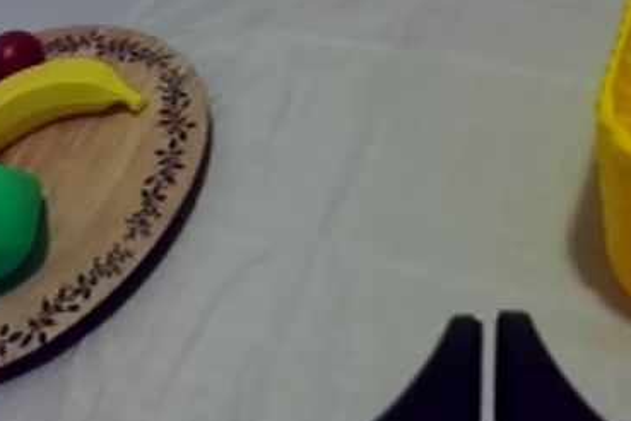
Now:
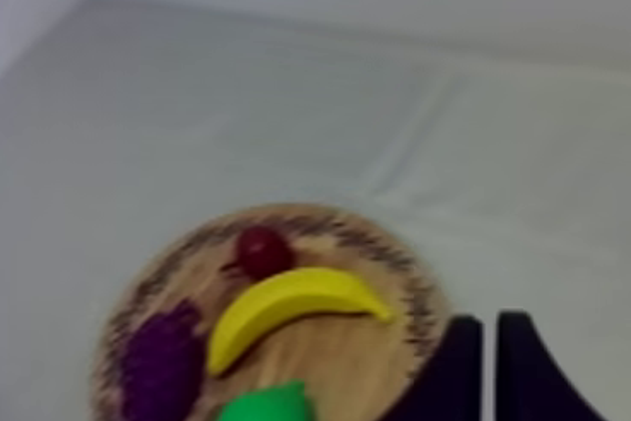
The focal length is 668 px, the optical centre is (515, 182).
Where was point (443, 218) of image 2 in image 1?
[209, 28]
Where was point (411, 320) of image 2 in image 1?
[165, 104]
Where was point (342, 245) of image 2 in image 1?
[103, 54]
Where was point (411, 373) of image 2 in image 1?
[160, 152]
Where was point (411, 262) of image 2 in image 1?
[169, 57]
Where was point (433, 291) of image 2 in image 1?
[189, 78]
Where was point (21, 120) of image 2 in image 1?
out of view
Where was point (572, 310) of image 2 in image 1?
[347, 92]
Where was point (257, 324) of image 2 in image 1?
out of view
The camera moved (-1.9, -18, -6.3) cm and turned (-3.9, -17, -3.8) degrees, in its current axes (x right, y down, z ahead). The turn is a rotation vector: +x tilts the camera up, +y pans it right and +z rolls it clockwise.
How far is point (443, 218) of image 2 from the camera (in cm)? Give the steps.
Same point in image 1: (209, 28)
Lens distortion: too large to triangulate
Depth by eye ≈ 53.3 cm
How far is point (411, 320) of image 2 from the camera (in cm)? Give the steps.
Same point in image 1: (165, 104)
Lens distortion: too large to triangulate
Depth by eye ≈ 46.2 cm
